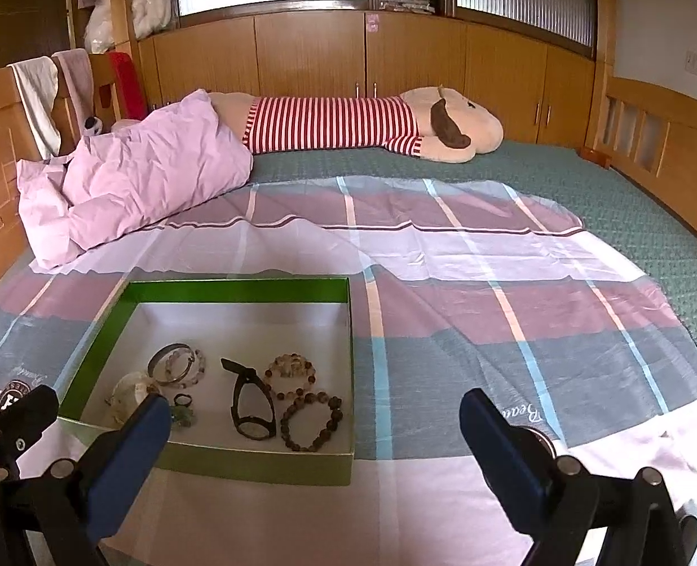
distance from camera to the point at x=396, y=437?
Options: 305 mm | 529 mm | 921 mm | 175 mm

305 mm

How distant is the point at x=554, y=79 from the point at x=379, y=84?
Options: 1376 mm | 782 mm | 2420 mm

782 mm

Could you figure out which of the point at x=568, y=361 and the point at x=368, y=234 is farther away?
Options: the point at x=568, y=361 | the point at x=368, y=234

the point at x=368, y=234

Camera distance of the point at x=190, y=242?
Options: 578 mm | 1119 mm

578 mm

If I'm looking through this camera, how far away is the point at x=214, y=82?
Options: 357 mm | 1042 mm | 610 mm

1042 mm

